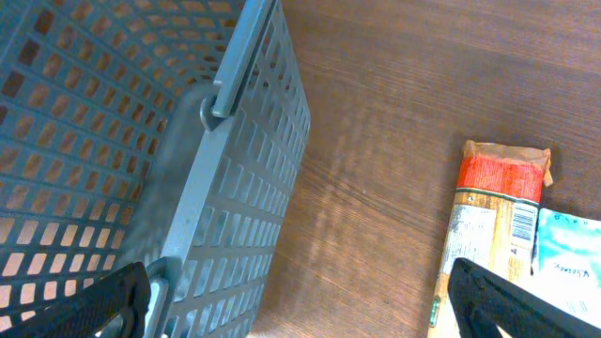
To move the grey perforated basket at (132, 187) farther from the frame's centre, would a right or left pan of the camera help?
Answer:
Right
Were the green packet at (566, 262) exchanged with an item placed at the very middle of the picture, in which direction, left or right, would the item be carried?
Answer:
Right
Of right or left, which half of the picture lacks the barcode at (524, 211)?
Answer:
Left
